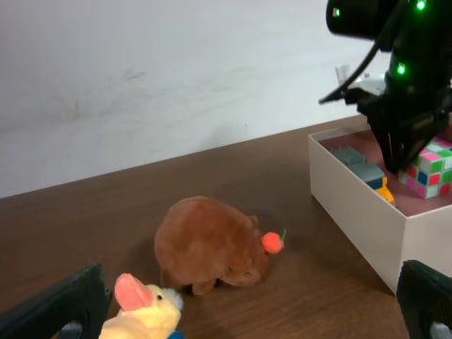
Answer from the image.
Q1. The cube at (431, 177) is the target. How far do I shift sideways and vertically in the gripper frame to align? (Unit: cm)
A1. 22.2 centimetres right; 10.6 centimetres down

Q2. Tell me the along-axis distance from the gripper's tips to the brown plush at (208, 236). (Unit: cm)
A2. 15.6 centimetres

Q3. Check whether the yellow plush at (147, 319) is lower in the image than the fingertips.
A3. yes

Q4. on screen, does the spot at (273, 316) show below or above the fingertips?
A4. below

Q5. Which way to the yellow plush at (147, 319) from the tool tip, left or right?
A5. left

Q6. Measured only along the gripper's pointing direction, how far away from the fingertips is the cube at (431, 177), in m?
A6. 0.272 metres

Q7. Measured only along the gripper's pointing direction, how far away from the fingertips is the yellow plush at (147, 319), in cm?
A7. 9.3 centimetres

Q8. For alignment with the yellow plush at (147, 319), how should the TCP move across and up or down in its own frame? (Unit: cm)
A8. 8.6 centimetres left; 14.0 centimetres down

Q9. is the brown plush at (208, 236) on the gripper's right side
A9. no

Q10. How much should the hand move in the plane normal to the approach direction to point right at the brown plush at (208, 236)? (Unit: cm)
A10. 4.4 centimetres left; 10.8 centimetres down

